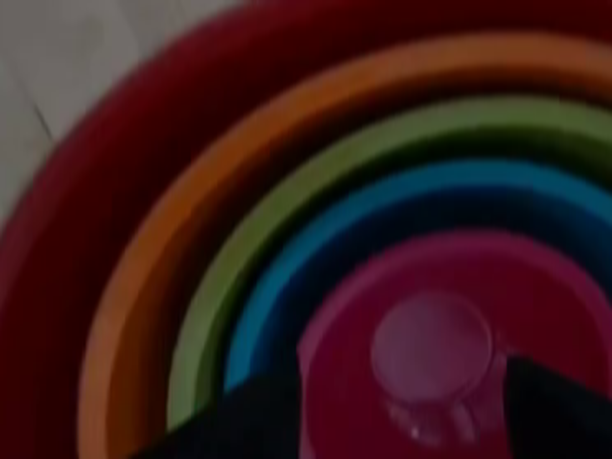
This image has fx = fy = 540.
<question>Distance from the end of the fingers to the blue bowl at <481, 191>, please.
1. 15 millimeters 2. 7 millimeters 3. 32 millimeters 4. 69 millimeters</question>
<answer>4. 69 millimeters</answer>
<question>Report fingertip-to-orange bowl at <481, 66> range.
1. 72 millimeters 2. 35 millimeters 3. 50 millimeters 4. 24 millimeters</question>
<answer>1. 72 millimeters</answer>
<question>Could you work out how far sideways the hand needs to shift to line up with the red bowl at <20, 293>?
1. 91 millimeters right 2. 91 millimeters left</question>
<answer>2. 91 millimeters left</answer>
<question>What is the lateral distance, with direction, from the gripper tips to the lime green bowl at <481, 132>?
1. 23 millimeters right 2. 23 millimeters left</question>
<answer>1. 23 millimeters right</answer>
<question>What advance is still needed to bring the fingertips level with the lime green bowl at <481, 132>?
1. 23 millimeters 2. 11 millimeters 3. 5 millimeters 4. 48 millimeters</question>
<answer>4. 48 millimeters</answer>
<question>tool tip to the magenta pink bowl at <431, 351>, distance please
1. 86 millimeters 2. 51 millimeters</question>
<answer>1. 86 millimeters</answer>
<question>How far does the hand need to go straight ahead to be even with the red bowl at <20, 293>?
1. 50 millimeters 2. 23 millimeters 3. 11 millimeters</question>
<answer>2. 23 millimeters</answer>
